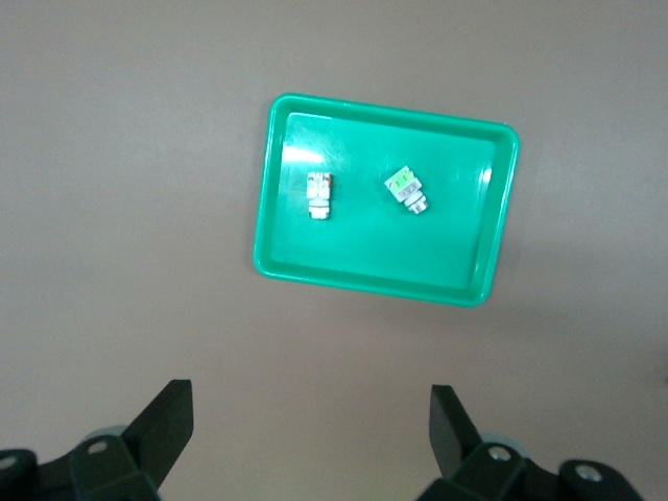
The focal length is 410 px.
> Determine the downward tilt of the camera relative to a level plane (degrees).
roughly 81 degrees
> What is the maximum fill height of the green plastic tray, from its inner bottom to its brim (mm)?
roughly 24 millimetres
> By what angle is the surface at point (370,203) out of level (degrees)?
roughly 0 degrees
